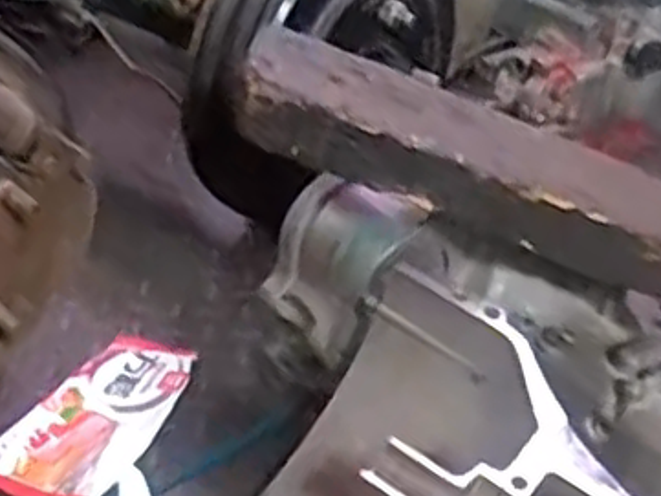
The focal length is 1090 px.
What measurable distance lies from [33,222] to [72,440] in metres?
0.143

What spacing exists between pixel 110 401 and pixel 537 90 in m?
0.511

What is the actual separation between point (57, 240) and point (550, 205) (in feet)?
1.043

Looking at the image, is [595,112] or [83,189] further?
[595,112]

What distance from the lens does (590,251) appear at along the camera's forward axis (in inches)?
26.24

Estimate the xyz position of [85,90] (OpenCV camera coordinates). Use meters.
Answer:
(-0.271, -0.174, 1.199)

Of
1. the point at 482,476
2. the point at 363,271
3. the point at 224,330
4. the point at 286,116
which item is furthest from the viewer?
the point at 224,330

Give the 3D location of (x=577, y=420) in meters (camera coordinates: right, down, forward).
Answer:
(0.151, 0.106, 0.685)

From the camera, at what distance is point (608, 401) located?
2.221ft

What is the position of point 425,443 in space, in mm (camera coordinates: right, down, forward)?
(56, 117, 653)

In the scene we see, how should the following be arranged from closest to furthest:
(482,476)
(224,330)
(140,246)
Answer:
(482,476) < (224,330) < (140,246)

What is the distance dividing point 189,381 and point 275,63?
243 mm

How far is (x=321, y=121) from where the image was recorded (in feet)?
1.983

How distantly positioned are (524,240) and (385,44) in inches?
11.09

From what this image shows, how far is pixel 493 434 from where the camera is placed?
632 mm

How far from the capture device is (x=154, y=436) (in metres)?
0.701

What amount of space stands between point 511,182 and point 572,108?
0.425m

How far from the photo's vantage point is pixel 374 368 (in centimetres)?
66.9

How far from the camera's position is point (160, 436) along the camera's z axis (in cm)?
70.1

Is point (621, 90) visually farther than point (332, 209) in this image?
Yes

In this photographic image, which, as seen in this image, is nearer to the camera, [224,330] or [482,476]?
[482,476]

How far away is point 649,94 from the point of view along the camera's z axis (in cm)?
107.0

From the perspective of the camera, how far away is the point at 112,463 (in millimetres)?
666
